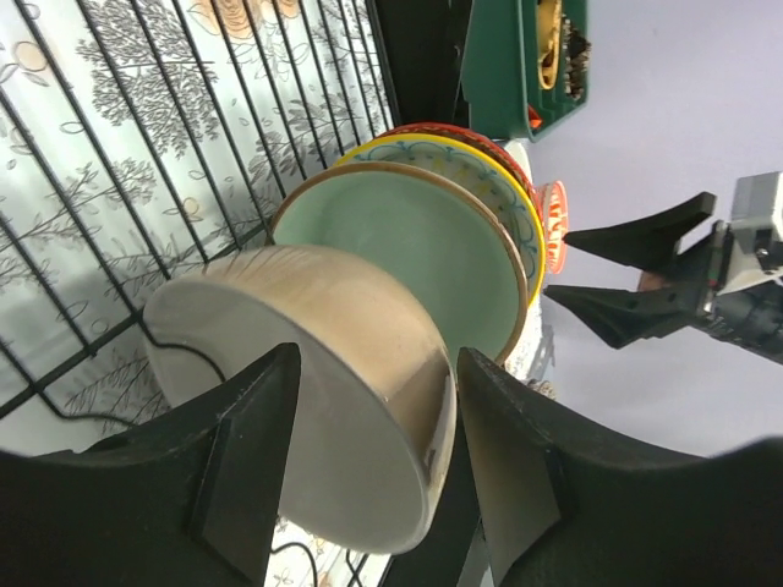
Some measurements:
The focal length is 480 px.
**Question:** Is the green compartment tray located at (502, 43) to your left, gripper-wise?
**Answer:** No

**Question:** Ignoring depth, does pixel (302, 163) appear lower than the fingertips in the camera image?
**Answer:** No.

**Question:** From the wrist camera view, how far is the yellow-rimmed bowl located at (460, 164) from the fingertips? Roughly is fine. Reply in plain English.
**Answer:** Around 10 cm, I'd say.

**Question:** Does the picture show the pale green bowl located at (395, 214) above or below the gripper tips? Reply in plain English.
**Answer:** The pale green bowl located at (395, 214) appears above the gripper tips in the picture.

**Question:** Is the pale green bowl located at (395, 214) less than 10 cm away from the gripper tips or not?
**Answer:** Yes

